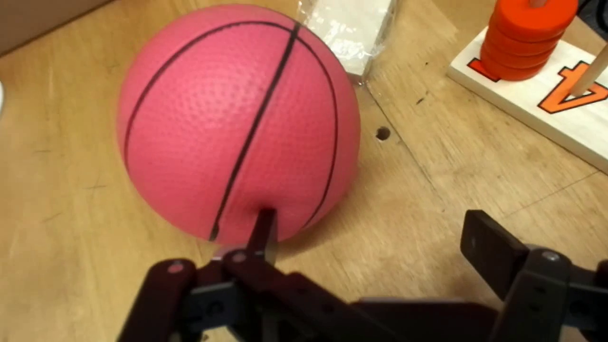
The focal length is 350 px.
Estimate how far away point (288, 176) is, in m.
0.15
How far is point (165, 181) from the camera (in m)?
0.15
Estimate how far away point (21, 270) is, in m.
0.25
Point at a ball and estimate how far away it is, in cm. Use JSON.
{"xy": [239, 122], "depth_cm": 13.6}
